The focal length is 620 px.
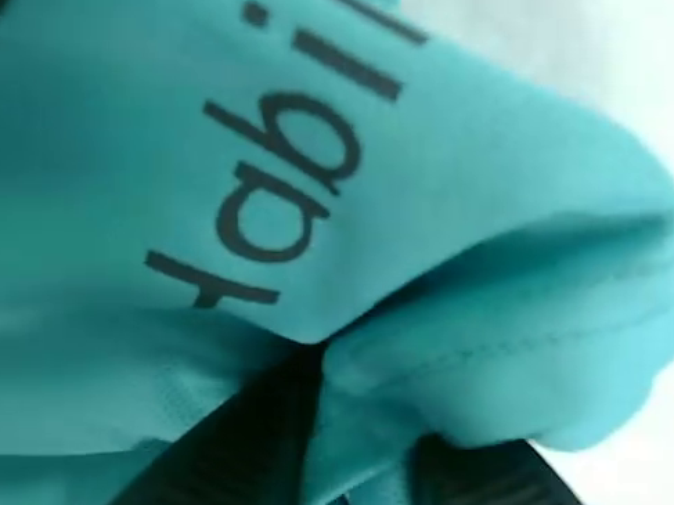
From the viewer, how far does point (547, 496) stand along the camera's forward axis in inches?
3.40

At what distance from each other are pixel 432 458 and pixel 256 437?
2.8 centimetres

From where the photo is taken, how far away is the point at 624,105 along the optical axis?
0.08m

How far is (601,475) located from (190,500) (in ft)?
0.27

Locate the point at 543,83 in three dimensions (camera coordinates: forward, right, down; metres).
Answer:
(0.082, 0.027, -0.022)

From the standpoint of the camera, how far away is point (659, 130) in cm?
8.2

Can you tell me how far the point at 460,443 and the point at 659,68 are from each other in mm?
61

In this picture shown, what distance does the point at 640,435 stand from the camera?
0.11 m

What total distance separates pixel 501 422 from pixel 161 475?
0.169 ft

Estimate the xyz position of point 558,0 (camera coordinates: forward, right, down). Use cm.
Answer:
(7.6, 2.7, -3.1)

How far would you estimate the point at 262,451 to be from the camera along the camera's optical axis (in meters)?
0.10

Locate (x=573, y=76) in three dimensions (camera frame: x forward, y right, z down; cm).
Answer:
(8.1, 3.1, -2.3)

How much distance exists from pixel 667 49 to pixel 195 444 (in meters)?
0.09

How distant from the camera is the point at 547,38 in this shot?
7.8 cm

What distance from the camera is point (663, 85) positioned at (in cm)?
7.9

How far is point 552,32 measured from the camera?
7.8cm

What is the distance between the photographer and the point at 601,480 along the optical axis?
12.3 centimetres
